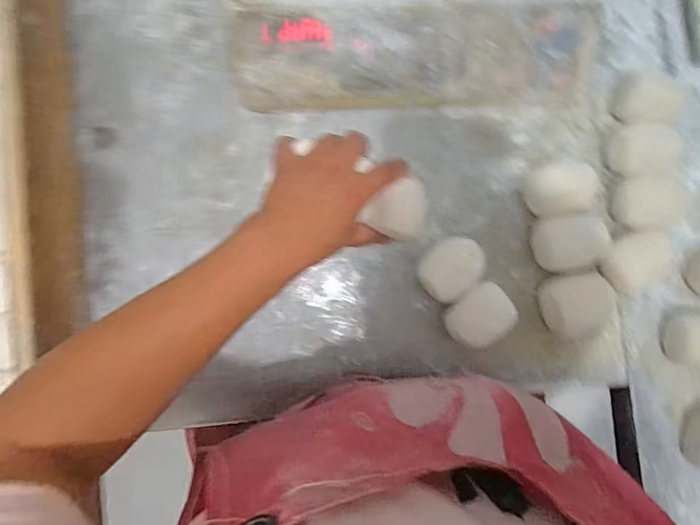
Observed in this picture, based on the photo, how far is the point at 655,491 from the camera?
42.2cm

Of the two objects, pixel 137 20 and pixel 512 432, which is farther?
pixel 137 20

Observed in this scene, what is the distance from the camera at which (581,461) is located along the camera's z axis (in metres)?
0.329

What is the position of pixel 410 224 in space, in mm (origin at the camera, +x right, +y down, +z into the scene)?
(57, -36, 420)

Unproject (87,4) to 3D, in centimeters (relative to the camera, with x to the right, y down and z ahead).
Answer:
(-25.8, -25.7, 46.4)

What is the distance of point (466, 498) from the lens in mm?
267

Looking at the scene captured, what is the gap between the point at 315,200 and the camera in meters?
0.368

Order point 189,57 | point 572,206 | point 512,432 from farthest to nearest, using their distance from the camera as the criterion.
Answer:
point 189,57 → point 572,206 → point 512,432

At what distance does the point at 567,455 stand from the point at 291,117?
1.220 feet

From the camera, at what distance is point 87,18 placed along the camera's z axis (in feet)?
1.514

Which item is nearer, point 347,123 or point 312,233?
point 312,233

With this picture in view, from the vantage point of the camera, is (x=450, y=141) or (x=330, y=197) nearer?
(x=330, y=197)

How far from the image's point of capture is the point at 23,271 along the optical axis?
388 millimetres

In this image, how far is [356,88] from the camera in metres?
0.423

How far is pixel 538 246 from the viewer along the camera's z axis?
1.388ft

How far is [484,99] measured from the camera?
0.422m

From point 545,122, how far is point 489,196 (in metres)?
0.093

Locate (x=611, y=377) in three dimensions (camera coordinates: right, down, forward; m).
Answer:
(0.257, 0.113, 0.436)

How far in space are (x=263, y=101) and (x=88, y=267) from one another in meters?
0.225

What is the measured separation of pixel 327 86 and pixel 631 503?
1.332 ft

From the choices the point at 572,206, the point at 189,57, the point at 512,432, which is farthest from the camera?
the point at 189,57

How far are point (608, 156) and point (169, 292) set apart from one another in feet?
1.351

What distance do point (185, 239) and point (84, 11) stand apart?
24.8 cm
